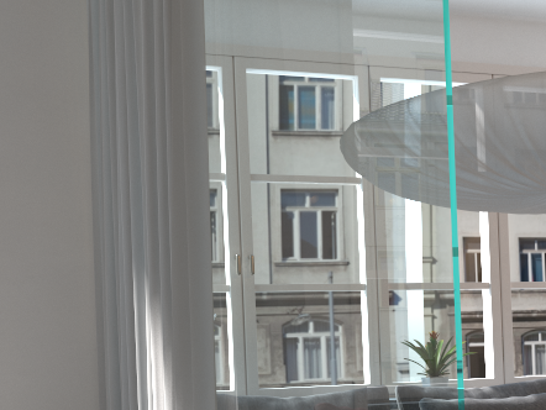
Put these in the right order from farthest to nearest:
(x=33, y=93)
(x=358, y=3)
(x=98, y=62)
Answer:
(x=33, y=93)
(x=98, y=62)
(x=358, y=3)

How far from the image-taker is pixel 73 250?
413 cm

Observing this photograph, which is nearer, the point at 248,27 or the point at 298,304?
the point at 298,304

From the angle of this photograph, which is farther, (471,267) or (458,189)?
(471,267)

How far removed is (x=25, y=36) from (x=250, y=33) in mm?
2015

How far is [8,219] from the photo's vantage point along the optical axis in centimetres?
409

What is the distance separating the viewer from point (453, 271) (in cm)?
141

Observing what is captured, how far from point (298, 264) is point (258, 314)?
0.30 meters

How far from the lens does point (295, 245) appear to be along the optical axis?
2072 millimetres

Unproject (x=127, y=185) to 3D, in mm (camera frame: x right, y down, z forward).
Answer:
(-412, -49, 3240)

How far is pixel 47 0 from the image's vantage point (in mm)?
4250

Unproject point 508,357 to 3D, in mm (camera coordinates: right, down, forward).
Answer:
(1225, 786, 5586)

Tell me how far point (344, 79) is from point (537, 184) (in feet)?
4.22

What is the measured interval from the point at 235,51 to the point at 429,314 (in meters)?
1.18

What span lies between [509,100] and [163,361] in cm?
104

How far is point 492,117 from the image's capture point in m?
2.64

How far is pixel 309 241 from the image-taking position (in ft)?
6.53

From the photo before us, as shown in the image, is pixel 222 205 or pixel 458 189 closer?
pixel 222 205

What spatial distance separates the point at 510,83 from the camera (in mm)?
2587

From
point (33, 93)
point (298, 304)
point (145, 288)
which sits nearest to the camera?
point (298, 304)

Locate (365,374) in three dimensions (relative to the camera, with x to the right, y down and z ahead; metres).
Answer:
(0.14, 0.27, 1.71)

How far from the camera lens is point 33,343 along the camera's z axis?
13.2ft

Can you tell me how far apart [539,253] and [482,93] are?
5259 cm
